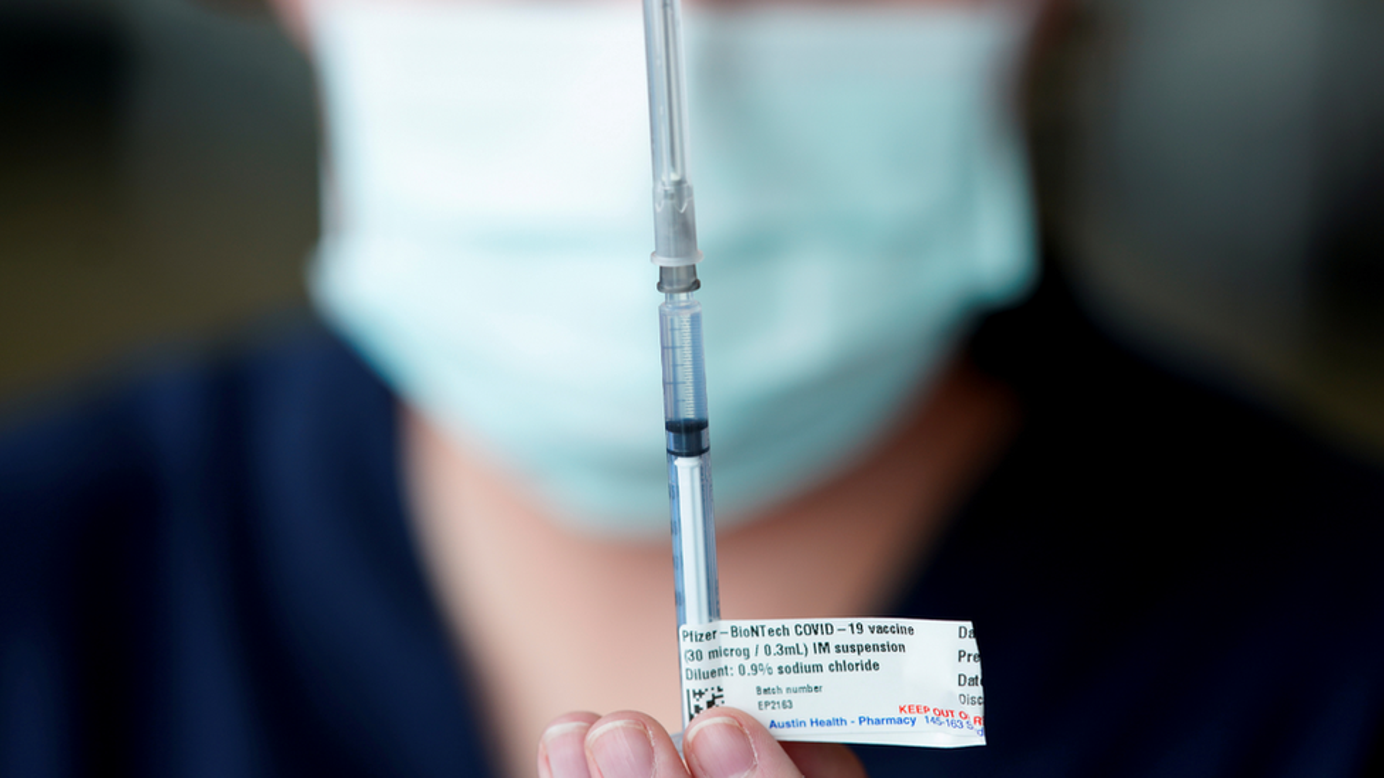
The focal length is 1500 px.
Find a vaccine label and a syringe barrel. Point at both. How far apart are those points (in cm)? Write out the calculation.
Vaccine label: at (841, 678), depth ≈ 22.9 cm
Syringe barrel: at (689, 461), depth ≈ 23.6 cm
Difference across the image ≈ 4.0 cm
Depth difference = 23.6 - 22.9 = 0.7 cm
Straight-line distance = sqrt(difference across the image^2 + depth difference^2) = sqrt(4.0^2 + 0.7^2) = 4.1 cm
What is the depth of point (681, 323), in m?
0.231
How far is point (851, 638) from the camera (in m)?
0.229
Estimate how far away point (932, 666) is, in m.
0.228
